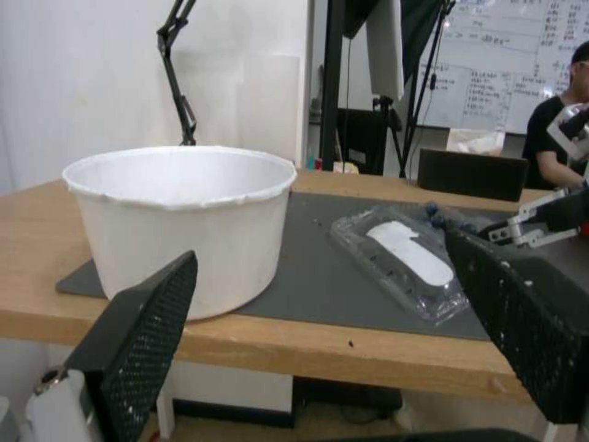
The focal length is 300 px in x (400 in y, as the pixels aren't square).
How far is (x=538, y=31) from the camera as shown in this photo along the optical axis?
7.389ft

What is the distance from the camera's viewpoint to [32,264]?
0.342 m

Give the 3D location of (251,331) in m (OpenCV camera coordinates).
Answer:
(-0.038, 0.072, 0.262)

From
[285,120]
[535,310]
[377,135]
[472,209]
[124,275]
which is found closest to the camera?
[535,310]

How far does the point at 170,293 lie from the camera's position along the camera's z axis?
0.095 meters

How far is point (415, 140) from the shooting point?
8.433 ft

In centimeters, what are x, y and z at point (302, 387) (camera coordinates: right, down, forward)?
(3.2, 50.1, 120.7)

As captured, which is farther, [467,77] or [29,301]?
[467,77]

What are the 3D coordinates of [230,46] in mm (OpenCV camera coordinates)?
(-177, -366, 822)

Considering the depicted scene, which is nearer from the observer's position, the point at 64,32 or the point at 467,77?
the point at 64,32

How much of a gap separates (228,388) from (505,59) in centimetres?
266.7

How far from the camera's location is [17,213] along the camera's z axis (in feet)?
1.507

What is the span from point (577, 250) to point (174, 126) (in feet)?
3.065

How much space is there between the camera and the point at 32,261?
347mm

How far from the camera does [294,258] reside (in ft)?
1.263

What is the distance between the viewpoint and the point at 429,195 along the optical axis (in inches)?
27.84

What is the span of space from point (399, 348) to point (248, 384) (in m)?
0.963

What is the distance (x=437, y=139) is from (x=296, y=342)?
2.677 meters

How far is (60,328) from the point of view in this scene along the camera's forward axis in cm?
26.9

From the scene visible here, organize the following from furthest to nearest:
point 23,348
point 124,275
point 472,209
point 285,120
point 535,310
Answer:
1. point 23,348
2. point 285,120
3. point 472,209
4. point 124,275
5. point 535,310

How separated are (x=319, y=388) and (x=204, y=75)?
0.966 m

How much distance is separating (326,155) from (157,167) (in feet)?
2.247

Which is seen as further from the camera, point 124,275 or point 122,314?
point 124,275
